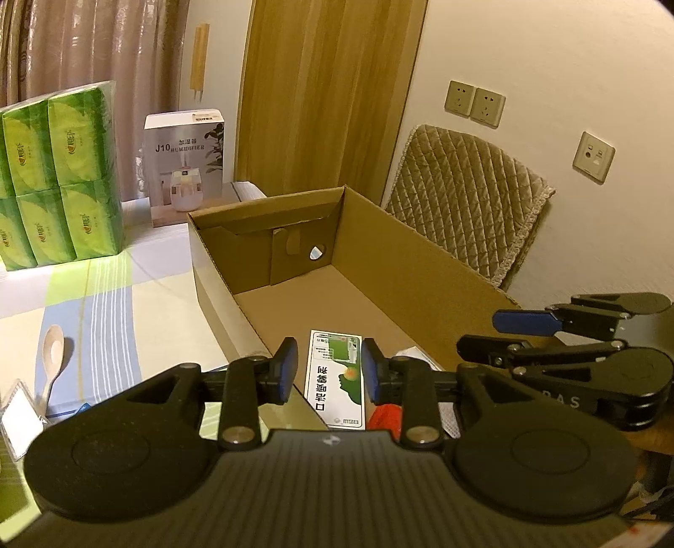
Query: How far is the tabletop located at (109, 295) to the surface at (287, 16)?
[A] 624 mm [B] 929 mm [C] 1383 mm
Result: [A]
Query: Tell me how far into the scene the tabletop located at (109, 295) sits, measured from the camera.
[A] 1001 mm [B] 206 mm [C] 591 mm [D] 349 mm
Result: [D]
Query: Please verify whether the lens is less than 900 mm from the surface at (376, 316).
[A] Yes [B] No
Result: [A]
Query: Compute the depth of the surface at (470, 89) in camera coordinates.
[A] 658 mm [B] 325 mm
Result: [A]
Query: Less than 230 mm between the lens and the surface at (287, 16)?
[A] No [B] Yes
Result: [A]
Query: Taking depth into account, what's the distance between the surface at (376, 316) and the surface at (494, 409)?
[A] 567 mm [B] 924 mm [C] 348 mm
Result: [C]
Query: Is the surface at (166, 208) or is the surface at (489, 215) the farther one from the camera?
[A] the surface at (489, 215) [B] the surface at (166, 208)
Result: [A]
